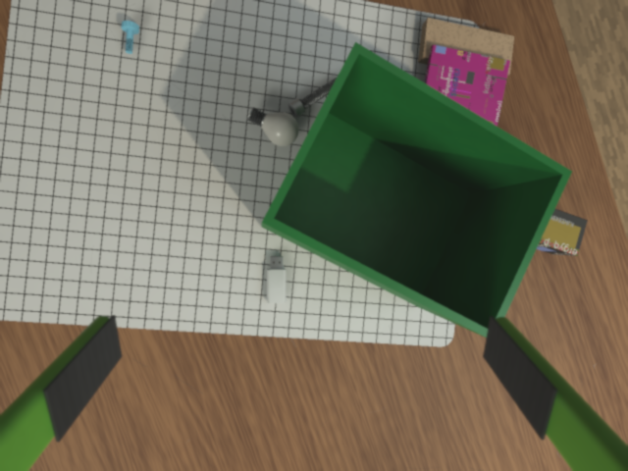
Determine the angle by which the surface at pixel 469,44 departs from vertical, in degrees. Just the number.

90

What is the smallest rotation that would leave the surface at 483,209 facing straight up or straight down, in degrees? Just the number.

90

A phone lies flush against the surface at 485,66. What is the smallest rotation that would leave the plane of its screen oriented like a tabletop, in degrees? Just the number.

9

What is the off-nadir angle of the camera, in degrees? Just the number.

8

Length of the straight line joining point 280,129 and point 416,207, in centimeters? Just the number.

15.3

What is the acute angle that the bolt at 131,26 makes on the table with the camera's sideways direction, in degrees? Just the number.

87

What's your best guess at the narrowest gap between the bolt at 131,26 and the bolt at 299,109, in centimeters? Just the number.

14.4

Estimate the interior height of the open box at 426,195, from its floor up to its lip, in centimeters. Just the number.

11.9

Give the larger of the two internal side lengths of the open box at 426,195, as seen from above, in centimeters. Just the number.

16.5

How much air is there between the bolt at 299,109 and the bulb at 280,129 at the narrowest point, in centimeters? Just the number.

0.5

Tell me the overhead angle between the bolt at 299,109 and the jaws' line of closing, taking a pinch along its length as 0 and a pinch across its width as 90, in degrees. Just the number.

34

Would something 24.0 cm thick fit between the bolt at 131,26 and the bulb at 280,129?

no

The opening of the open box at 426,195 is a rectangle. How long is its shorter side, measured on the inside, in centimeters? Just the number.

12.1

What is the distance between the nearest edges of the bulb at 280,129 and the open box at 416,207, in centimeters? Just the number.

0.9

